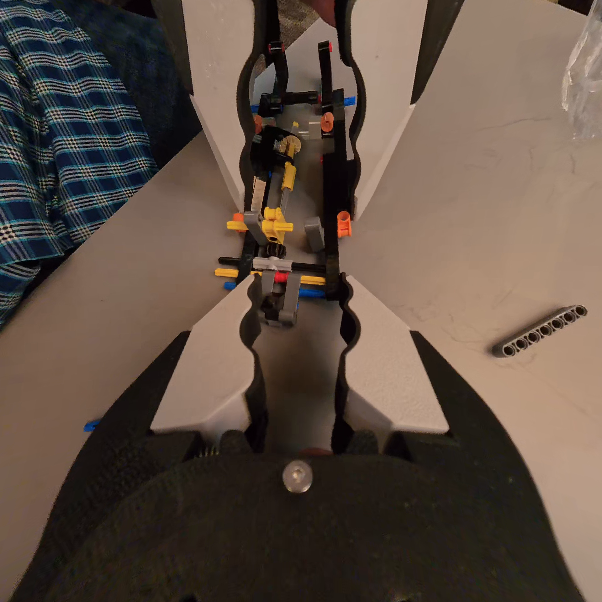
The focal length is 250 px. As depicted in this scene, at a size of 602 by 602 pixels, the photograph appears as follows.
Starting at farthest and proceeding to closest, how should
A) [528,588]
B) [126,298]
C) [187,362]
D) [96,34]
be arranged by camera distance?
[96,34] → [126,298] → [187,362] → [528,588]

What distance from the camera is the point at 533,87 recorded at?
19.1 cm

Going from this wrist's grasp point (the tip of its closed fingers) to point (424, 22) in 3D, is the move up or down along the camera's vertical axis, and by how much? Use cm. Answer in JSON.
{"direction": "up", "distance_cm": 7.9}

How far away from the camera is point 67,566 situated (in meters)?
0.039

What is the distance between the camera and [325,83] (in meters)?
0.183

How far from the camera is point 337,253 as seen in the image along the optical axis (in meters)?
0.149

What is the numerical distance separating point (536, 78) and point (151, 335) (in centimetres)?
33.4

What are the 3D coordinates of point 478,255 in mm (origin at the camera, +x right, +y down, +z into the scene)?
(112, -29, 160)

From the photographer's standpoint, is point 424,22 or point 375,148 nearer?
point 424,22

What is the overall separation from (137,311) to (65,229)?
0.339 feet

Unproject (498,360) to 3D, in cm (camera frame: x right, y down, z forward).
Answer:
(11.3, 3.4, 14.4)

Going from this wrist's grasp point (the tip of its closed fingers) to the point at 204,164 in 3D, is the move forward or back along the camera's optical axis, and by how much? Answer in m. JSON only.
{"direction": "forward", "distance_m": 0.031}

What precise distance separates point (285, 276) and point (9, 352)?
17.4cm

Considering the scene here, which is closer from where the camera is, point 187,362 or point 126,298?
point 187,362

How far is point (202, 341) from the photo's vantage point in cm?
8.6

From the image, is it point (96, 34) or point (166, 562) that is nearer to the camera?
point (166, 562)

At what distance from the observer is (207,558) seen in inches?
1.56

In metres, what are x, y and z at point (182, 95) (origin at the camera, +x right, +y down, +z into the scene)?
(-0.107, -0.185, 0.228)

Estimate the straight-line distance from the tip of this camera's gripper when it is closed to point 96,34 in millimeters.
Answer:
273

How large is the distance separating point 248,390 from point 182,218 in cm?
14.8

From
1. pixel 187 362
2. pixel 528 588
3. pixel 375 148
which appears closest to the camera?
pixel 528 588

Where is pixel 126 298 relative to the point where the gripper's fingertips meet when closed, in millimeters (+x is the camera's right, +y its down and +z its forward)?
(-111, 13, 8)

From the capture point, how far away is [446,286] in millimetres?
156

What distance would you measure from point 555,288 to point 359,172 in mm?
140

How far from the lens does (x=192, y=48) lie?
3.69 inches

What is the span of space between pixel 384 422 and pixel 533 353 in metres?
0.138

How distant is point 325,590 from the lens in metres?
0.037
